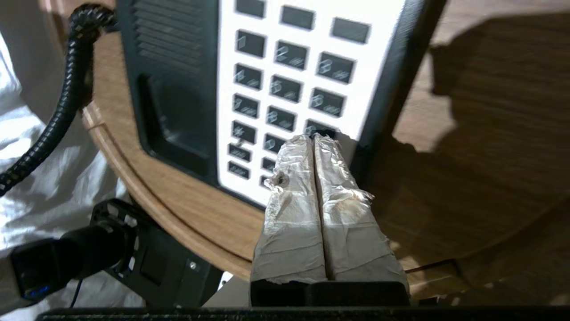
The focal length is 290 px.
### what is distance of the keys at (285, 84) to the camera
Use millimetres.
132 millimetres

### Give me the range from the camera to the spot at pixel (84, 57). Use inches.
9.2 inches

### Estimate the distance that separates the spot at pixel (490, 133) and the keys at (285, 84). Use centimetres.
9.9 centimetres

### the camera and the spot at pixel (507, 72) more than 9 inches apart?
no

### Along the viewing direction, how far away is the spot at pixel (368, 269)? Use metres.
0.073 metres

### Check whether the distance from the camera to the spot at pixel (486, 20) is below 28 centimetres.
yes

